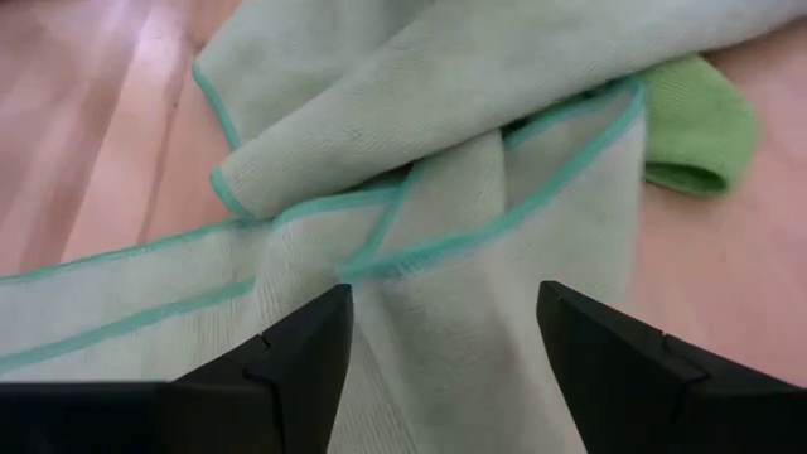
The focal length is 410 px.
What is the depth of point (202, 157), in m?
0.232
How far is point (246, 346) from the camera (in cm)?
6.9
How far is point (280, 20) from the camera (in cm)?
24.5
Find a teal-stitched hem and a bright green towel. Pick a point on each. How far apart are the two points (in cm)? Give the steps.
Teal-stitched hem: at (220, 184), depth ≈ 18.2 cm
Bright green towel: at (701, 125), depth ≈ 17.3 cm
Difference in the image plane ≈ 21.2 cm
Depth difference = 18.2 - 17.3 = 0.9 cm
Total distance = √(difference in the image plane² + depth difference²) = √(21.2² + 0.9²) = 21.2 cm
